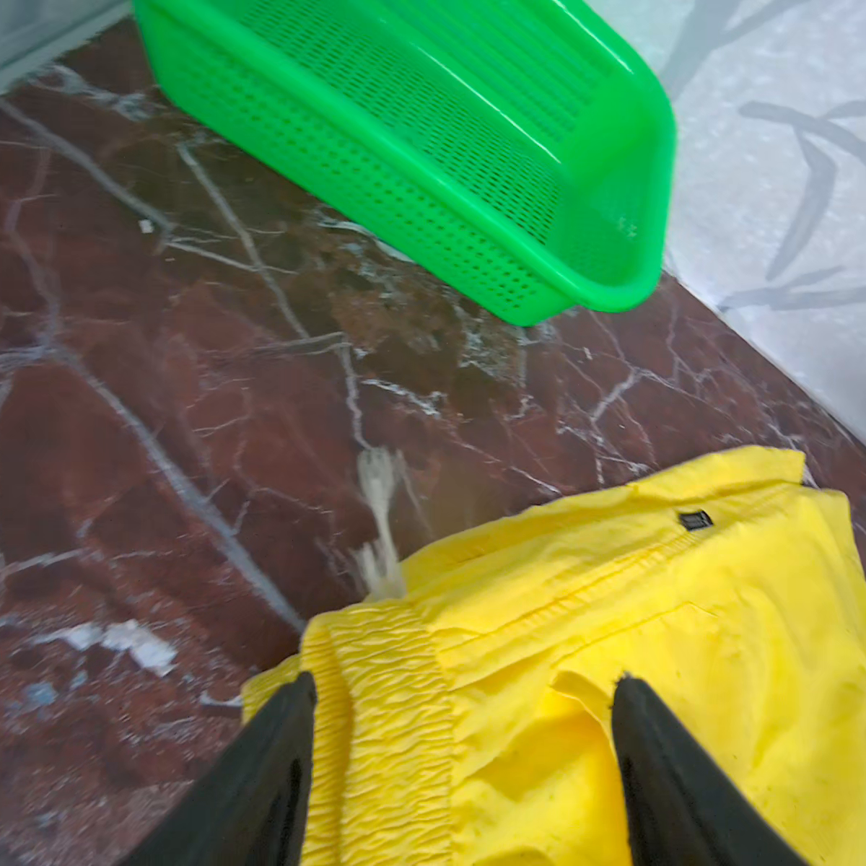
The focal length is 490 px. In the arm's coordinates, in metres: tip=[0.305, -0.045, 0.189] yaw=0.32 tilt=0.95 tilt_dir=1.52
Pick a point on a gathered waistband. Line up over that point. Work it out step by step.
Gathered waistband: pixel (386, 675)
Going straight down, the gripper lands at: (333, 677)
Offset right in the image ≈ 0.022 m
Offset up in the image ≈ -0.001 m
Image right, in the arm's axes = (cos(yaw), sin(yaw)) = (cos(0.32), sin(0.32)) = (0.949, 0.315)
Image up, in the arm's axes = (-sin(yaw), cos(yaw)) = (-0.315, 0.949)
Move = offset right · image right + offset up · image up = 0.022 · (0.949, 0.315) + (-0.001) · (-0.315, 0.949) = (0.021, 0.006) m
Goal = tip + move = (0.305, -0.045) + (0.021, 0.006) = (0.326, -0.039) m
Distance to move = √(0.021² + 0.006²) = 0.022 m
Lined up already (within 0.02 m)? 0.022 ≥ 0.02, so no
